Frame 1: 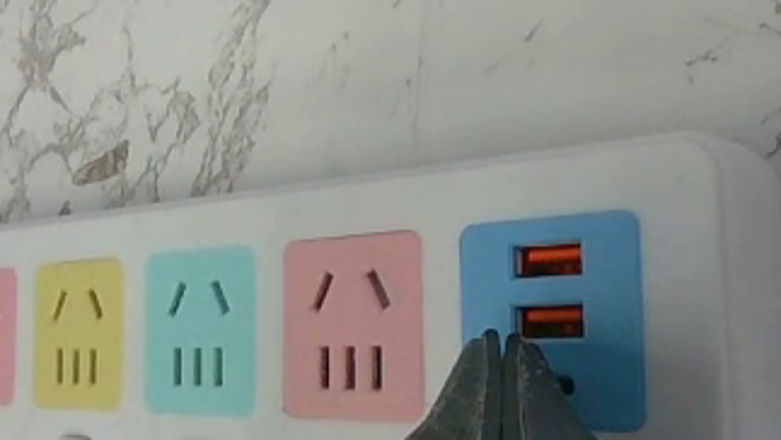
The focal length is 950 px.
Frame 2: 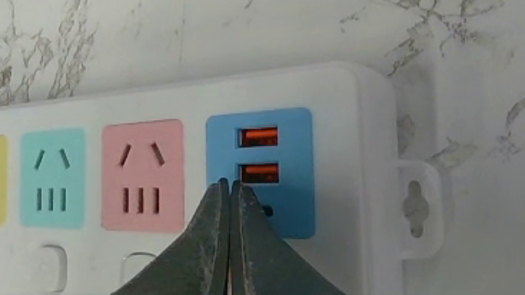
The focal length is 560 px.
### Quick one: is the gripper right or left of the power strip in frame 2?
right

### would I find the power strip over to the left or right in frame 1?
left

